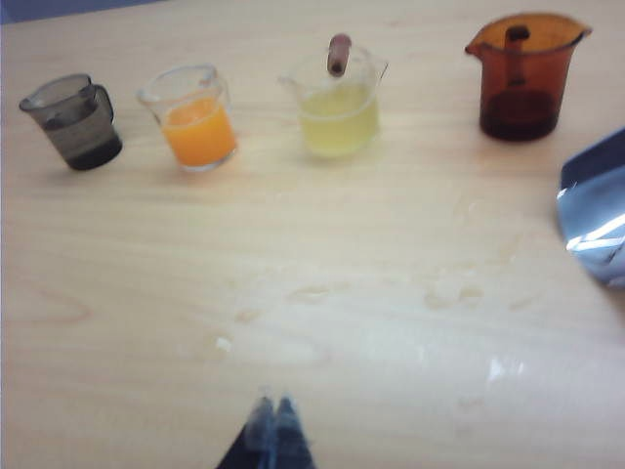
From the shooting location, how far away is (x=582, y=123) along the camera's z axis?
0.30 meters

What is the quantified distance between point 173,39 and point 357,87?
14.57 inches

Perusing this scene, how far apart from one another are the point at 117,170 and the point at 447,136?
0.880ft

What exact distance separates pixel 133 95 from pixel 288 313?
36.4 cm

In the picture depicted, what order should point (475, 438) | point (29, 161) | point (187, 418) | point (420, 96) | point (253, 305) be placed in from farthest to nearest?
point (29, 161) > point (420, 96) > point (253, 305) > point (187, 418) > point (475, 438)

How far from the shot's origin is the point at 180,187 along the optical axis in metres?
0.34

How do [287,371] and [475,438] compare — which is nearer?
[475,438]

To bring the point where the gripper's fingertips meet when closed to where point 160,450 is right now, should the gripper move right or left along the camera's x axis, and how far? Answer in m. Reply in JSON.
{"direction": "left", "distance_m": 0.060}

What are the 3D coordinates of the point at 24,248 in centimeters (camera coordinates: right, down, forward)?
(-21.2, 1.1, 32.2)

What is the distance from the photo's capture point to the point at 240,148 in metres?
0.36

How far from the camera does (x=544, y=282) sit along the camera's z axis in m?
0.22

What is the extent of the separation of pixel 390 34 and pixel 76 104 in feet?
0.99

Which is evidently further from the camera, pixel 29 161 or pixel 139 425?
pixel 29 161

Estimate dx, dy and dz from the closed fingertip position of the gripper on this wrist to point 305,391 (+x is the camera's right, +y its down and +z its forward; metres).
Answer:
(0.003, 0.034, 0.105)

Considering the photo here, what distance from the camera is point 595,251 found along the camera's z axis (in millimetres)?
217

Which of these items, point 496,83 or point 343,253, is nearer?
point 343,253

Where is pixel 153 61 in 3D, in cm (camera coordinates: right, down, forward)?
(-20.1, -21.0, 54.5)

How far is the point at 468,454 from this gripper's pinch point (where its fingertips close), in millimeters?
110

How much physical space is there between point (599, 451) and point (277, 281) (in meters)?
0.16

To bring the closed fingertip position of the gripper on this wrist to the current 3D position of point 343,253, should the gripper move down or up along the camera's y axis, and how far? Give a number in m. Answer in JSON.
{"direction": "up", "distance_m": 0.025}

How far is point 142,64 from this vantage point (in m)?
0.54

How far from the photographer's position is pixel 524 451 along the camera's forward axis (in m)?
0.17

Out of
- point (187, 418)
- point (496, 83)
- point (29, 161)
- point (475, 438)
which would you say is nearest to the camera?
point (475, 438)

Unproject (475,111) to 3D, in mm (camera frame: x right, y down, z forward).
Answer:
(116, -90, 330)

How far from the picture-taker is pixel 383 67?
1.341 feet

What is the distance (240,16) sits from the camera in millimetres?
598

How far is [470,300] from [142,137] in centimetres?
32.7
